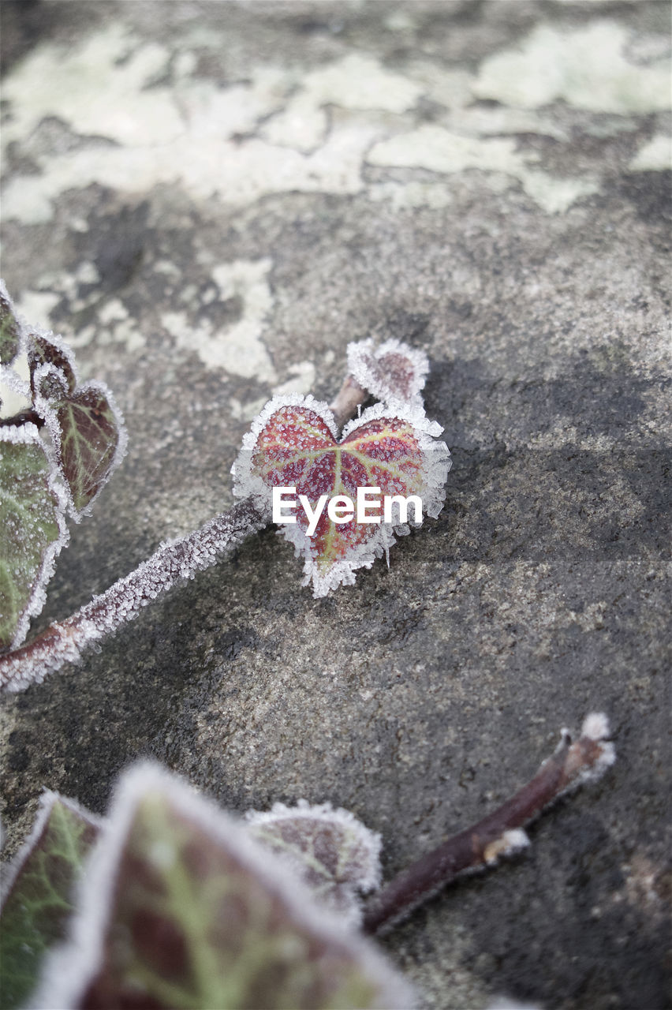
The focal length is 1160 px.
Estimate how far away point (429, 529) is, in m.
0.19
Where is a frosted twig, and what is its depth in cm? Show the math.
Pixel: (494, 827)
Edges: (365, 930), (607, 735)
Apparent size = sqrt((607 - 365)^2 + (930 - 735)^2) = 311 px
True size: about 4.0 cm
Depth = focal length * true size / apparent size = 1160 * 4.0 / 311 = 14.9 cm
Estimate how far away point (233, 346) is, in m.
0.22
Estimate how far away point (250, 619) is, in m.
0.18
